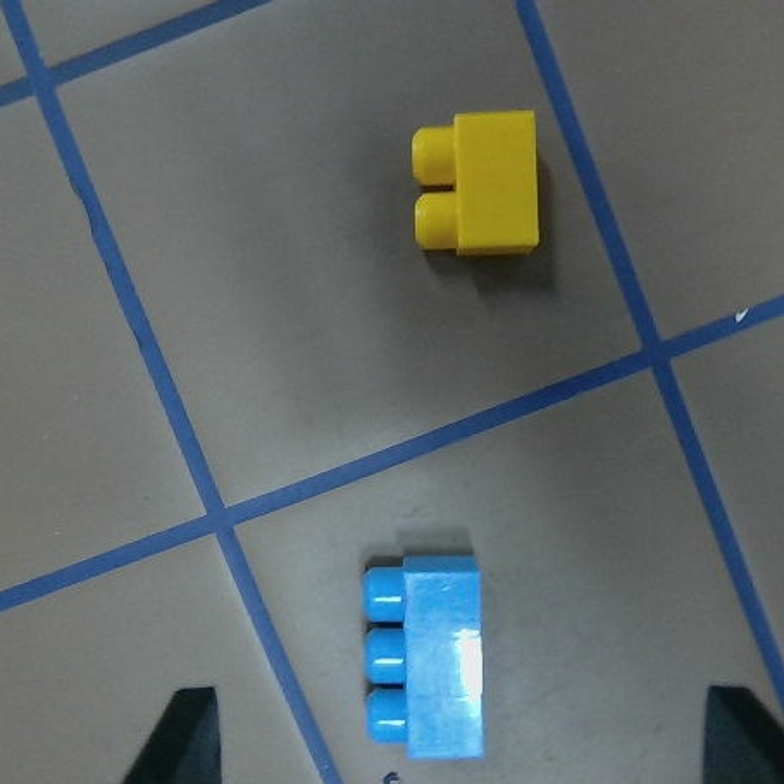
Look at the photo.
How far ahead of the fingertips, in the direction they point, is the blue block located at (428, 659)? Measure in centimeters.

Approximately 22.2 centimeters.

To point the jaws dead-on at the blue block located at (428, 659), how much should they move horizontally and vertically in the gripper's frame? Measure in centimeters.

0.2 centimeters left, 8.7 centimeters down.

